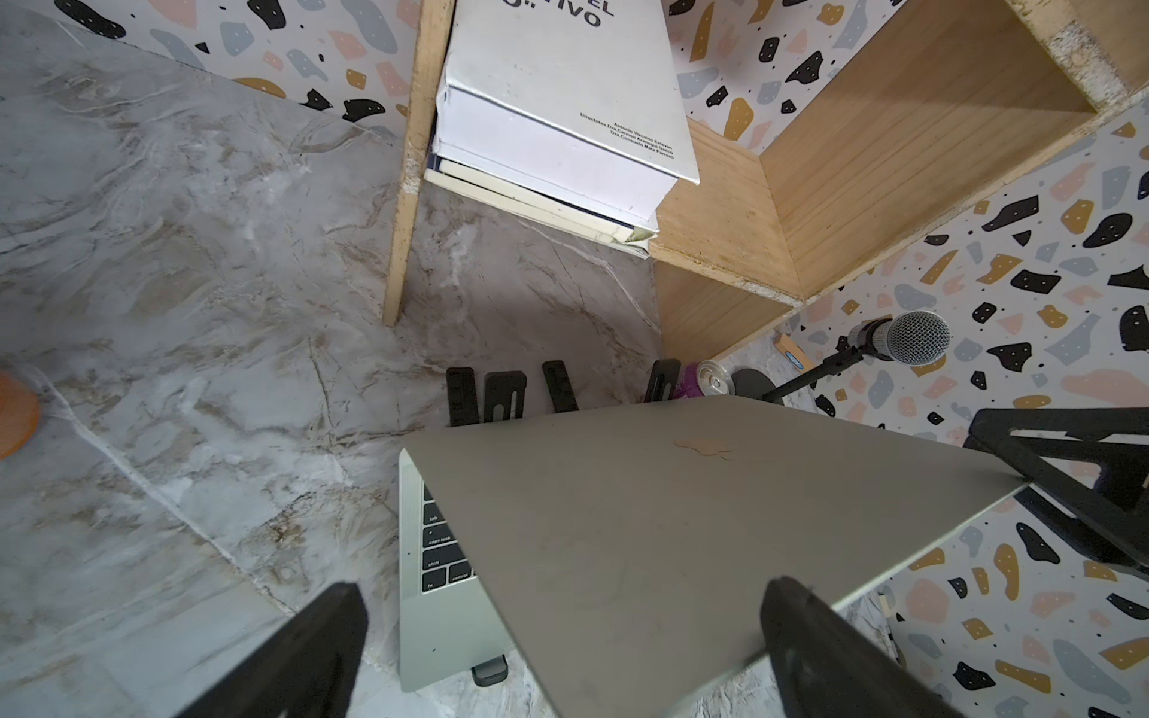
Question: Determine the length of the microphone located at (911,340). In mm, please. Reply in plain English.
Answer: About 101 mm.

